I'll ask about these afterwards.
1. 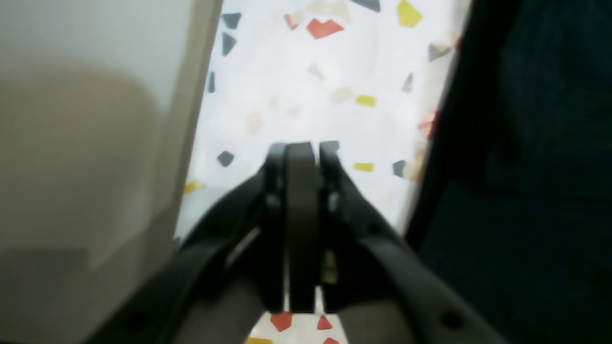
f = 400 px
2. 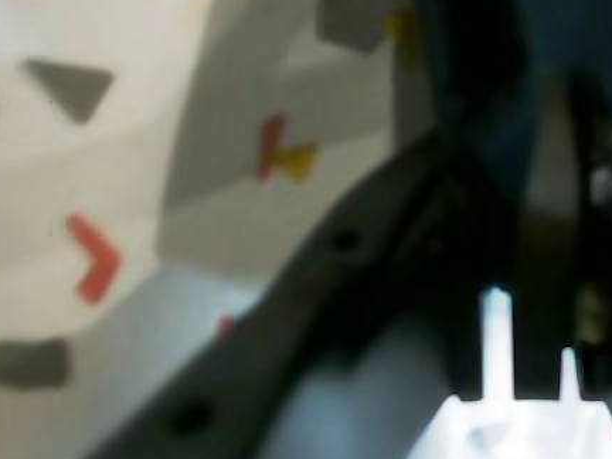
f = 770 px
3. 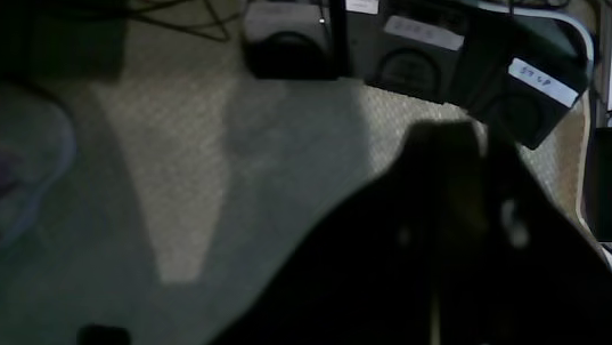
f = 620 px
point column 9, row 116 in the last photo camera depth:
80.1 cm.
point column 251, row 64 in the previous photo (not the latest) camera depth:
12.0 cm.
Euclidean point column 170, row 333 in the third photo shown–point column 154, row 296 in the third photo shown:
6.9 cm.
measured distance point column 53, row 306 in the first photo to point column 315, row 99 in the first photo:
15.2 cm.
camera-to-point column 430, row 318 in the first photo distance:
6.3 cm.
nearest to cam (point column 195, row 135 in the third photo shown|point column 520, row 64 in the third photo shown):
Point column 520, row 64 in the third photo shown.
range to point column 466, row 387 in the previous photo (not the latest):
11.2 cm.
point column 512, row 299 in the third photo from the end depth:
18.4 cm.
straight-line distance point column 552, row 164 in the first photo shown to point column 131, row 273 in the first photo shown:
19.9 cm.
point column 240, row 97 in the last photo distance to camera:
77.5 cm.
